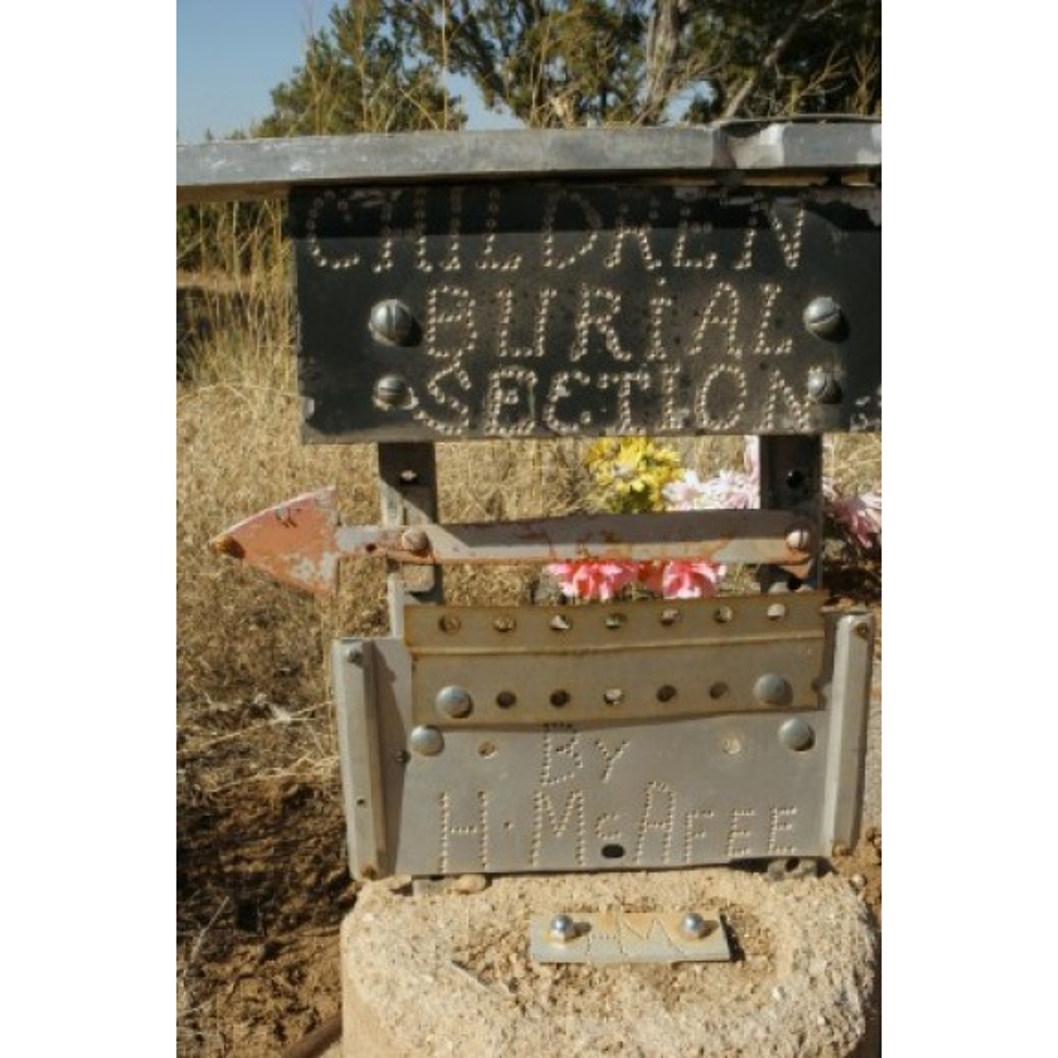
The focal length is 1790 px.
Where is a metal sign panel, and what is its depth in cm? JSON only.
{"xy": [588, 309], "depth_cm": 97.2}
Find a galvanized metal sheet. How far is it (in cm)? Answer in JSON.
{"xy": [518, 158], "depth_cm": 94.1}
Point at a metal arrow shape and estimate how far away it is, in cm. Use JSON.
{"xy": [574, 537], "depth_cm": 102.4}
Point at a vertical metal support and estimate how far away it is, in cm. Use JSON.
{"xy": [847, 728], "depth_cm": 104.5}
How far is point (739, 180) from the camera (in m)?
0.97
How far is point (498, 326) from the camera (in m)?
0.97
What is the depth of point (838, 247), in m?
0.97
